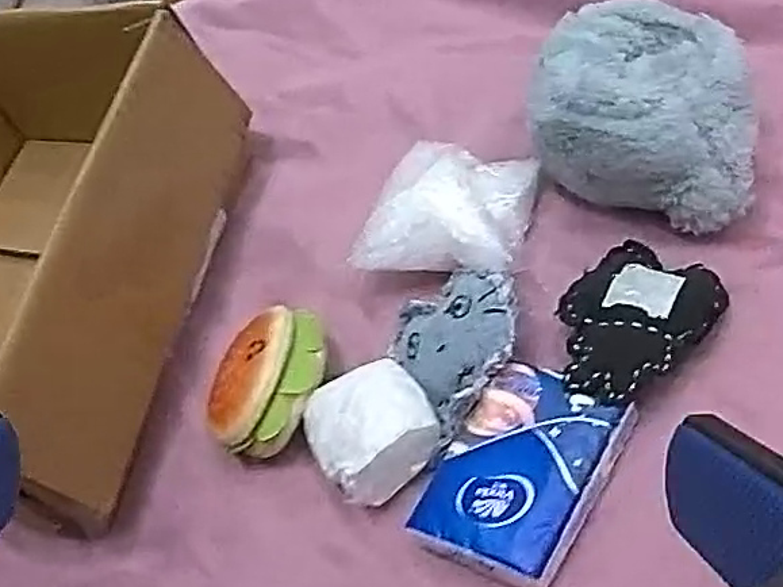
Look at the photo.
If the burger plush near <268, 382> were nudged slightly to the left in the image, would the gap between it and the blue tissue pack in the photo shrink?
Answer: no
Measuring horizontal pixel position from the image's left edge, is the grey plush near <457, 327> farther from that edge than the burger plush near <268, 382>?
Answer: yes
From the camera's angle, does the blue tissue pack head right if it's pushed at the fluffy grey-blue ball?
Answer: yes
Is the strip of image to the left of the black pouch narrower than the strip to its right?
Answer: no
Rotating the picture 90 degrees counterclockwise, which would sit farther left, the fluffy grey-blue ball or the grey plush near <457, 327>?
Answer: the fluffy grey-blue ball
Does a band rising from the image's bottom edge touch the blue tissue pack before it touches the burger plush near <268, 382>?
Answer: yes
